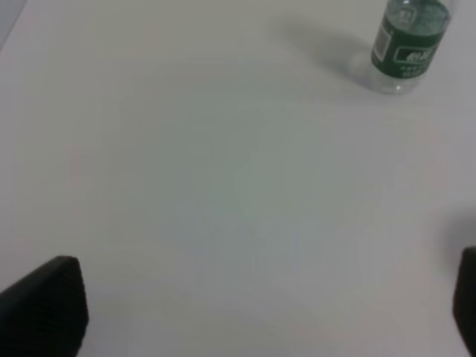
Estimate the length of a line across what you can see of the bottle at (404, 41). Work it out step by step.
Physical size ≈ 5.2 cm
Opposite edges: (378, 33), (435, 51)
Size in the image = √((435 − 378)² + (51 − 33)²) = 60 px
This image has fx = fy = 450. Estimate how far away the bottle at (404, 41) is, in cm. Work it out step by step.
Distance from the camera = focal length × physical size / size in the image = 450 × 5.2 / 60 = 39.0 cm
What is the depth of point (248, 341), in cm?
31.5
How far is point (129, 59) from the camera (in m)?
0.485
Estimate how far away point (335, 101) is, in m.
0.456
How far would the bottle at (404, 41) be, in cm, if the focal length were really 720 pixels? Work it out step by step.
Distance from the camera = focal length × physical size / size in the image = 720 × 5.2 / 60 = 62.4 cm
